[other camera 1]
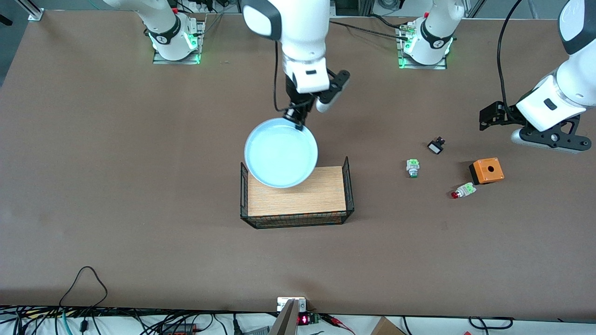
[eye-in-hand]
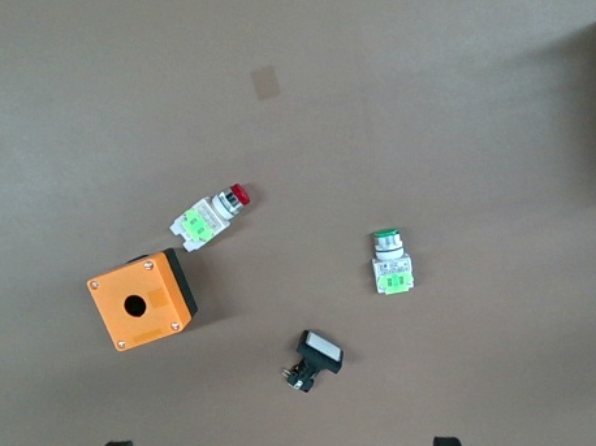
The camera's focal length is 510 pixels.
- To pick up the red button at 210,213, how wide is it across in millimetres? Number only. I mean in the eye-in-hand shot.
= 37
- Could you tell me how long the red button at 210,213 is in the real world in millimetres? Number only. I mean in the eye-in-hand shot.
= 82
